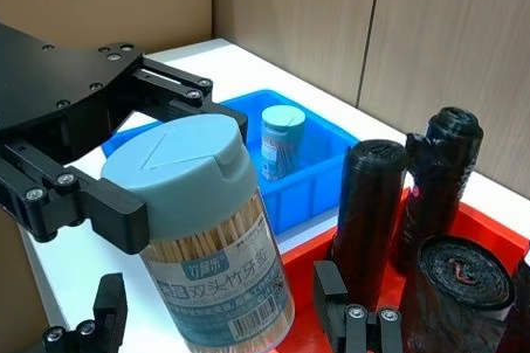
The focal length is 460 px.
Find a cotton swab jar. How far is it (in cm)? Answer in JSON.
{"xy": [212, 258], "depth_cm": 14.5}
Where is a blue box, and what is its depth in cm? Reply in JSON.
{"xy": [305, 194], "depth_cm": 46.6}
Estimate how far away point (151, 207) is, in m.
0.138
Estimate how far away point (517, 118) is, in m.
0.507
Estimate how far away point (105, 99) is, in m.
0.186
